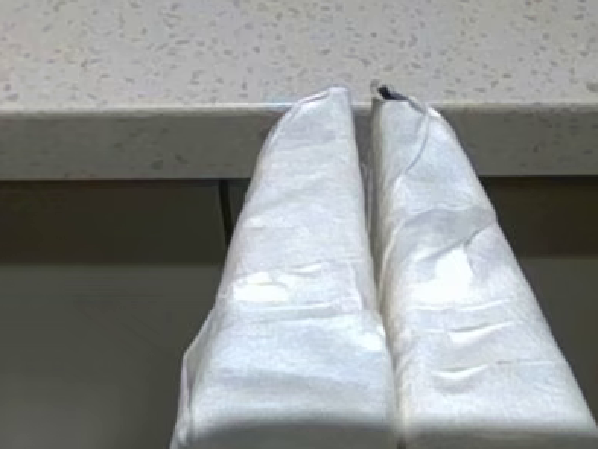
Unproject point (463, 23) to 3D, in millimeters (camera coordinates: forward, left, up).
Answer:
(330, -55, 68)

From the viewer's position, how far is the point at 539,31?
0.328m

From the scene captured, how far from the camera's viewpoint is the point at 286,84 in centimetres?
31.8

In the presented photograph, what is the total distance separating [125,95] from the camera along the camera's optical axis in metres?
0.317

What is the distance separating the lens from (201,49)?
0.326 metres

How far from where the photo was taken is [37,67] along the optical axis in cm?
32.3

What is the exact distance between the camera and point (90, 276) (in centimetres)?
39.6

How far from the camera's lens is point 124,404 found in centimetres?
49.3

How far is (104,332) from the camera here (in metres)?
0.434

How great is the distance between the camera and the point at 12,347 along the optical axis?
17.54 inches

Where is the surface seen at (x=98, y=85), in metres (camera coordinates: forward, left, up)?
(0.319, 0.066, 0.046)
